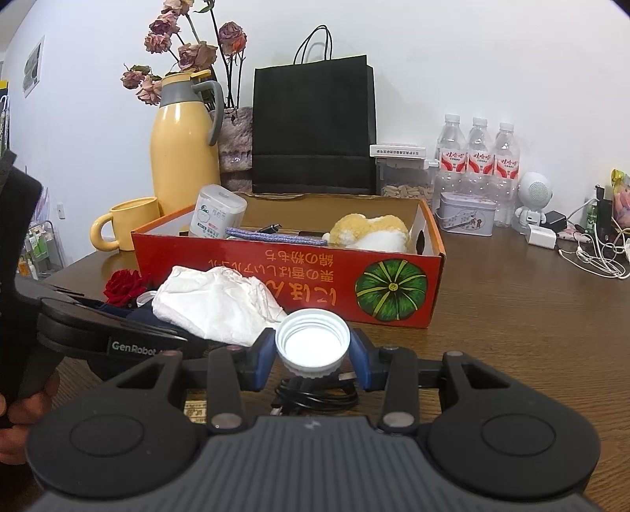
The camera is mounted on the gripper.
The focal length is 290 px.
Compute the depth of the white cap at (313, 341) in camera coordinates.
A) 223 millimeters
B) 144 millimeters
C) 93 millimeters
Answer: B
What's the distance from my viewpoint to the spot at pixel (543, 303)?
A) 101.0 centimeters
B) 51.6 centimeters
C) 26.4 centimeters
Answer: C
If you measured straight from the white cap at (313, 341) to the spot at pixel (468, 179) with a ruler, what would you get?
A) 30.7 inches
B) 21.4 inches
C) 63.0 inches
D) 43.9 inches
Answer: B
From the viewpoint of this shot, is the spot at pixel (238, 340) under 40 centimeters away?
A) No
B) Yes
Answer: B
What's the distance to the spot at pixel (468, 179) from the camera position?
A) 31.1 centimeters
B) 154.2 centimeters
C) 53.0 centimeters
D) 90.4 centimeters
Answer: C
